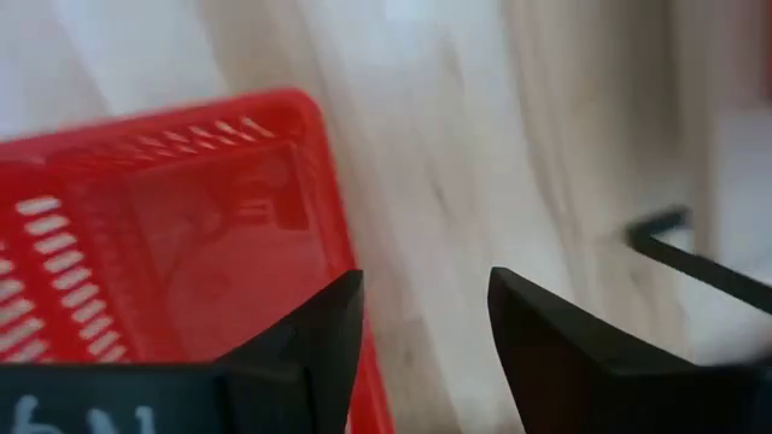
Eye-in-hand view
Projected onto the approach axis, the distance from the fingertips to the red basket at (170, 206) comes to 2 in.
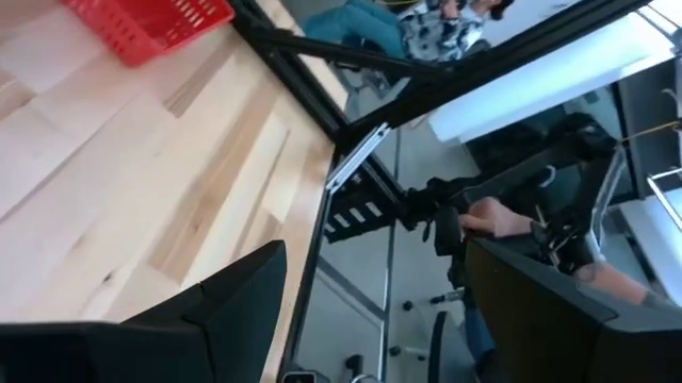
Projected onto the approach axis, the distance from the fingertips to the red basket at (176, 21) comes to 14 in.
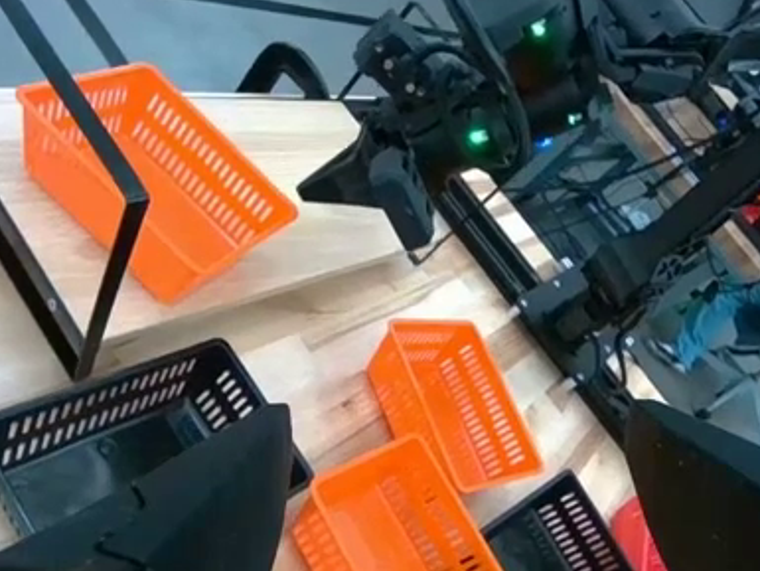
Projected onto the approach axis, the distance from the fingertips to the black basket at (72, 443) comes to 9 in.
